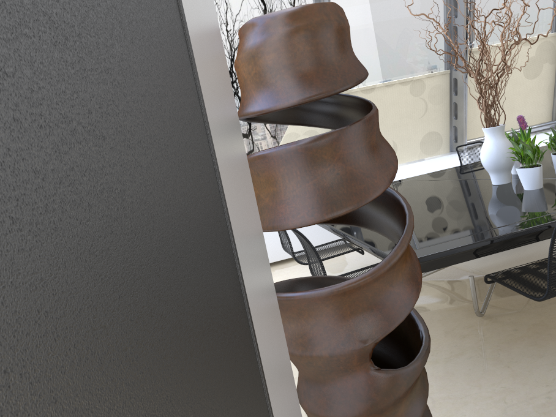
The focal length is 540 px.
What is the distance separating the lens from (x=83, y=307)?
22 centimetres

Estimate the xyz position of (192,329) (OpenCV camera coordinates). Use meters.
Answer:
(-0.06, 0.08, 0.36)

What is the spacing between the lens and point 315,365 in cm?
151

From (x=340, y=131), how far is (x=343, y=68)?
18 centimetres

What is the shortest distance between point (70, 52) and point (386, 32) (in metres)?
6.23

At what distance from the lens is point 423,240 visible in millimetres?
2945

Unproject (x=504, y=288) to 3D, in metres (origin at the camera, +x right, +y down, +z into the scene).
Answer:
(1.69, 0.60, 4.04)

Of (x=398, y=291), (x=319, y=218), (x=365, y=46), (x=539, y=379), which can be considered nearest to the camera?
(x=319, y=218)

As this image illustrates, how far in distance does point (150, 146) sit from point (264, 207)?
1.14 metres

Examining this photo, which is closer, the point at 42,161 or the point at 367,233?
the point at 42,161

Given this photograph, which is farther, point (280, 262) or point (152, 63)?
point (280, 262)

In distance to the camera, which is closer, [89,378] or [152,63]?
[89,378]

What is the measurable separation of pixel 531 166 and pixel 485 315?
1.05 metres

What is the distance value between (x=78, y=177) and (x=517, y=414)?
2757 mm

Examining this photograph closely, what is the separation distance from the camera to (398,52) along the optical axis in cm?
616

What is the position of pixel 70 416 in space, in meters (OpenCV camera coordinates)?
(-0.07, 0.07, 0.19)

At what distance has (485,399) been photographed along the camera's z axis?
2694 millimetres

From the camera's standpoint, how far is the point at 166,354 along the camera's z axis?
0.30 m

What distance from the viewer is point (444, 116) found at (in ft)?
21.5

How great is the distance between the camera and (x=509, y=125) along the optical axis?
270 inches

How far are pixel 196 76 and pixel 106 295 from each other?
0.33 meters

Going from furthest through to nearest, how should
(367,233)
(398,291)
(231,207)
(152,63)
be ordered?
(367,233) → (398,291) → (231,207) → (152,63)

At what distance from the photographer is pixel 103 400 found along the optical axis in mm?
222
